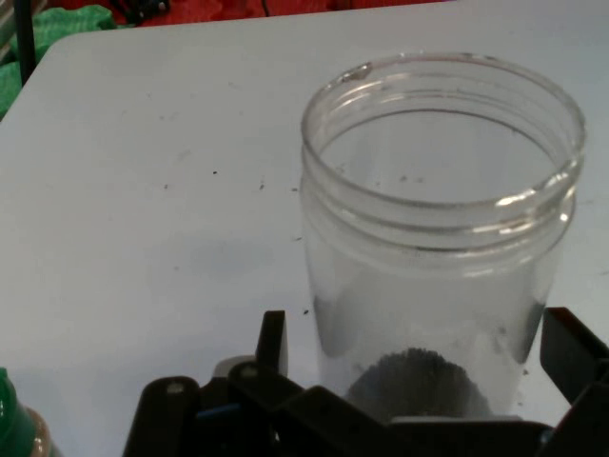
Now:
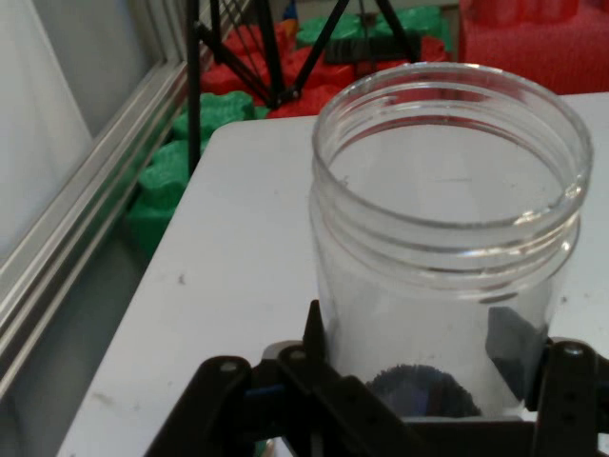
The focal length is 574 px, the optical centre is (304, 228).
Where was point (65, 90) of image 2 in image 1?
out of view
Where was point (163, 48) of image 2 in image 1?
out of view
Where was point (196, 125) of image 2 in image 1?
[27, 36]
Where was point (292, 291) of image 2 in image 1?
[135, 231]
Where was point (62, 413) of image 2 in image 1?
out of view
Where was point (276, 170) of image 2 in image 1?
[126, 87]
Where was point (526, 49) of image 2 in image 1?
out of view
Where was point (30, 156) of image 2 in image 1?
out of view
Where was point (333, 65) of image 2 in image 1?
out of view
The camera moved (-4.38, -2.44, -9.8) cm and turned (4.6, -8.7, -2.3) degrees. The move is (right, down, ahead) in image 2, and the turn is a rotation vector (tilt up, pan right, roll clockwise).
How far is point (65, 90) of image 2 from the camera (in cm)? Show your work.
In image 1: out of view, so can't triangulate
Depth by eye: about 78.1 cm
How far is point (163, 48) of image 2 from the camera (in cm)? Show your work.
In image 1: out of view, so can't triangulate
Depth by eye: about 103.6 cm
